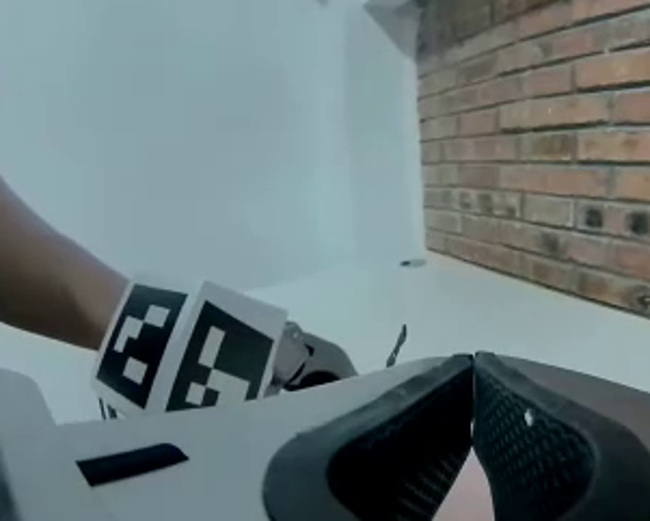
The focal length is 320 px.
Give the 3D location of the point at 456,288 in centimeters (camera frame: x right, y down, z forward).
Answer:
(25.3, 6.2, 62.1)

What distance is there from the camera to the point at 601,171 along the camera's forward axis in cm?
35.4

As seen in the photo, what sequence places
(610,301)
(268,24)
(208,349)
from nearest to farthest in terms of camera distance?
(208,349), (610,301), (268,24)

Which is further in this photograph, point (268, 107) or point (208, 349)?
point (268, 107)

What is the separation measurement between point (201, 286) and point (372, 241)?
0.752 m

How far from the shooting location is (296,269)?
88.2cm

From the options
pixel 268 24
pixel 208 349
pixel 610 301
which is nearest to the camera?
pixel 208 349

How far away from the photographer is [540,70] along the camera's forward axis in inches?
16.12

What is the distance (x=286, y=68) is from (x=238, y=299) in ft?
2.464

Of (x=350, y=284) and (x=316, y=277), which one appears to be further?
(x=316, y=277)

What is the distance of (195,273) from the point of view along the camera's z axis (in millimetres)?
860

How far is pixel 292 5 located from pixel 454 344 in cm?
84.1

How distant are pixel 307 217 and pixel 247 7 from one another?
53.9cm

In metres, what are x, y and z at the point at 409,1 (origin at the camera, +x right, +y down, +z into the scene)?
(0.158, -0.645, 0.658)

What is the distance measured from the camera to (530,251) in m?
0.536

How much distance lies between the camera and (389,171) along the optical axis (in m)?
0.836

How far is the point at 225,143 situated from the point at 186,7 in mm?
358

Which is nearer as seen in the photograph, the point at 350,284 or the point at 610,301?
the point at 610,301

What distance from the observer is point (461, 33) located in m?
0.573

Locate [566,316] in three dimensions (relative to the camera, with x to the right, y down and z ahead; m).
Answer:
(0.360, 0.105, 0.417)

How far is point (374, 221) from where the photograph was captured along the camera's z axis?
2.850 ft

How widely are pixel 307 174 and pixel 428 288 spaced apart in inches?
16.05

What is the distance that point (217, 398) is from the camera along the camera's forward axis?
0.155 m
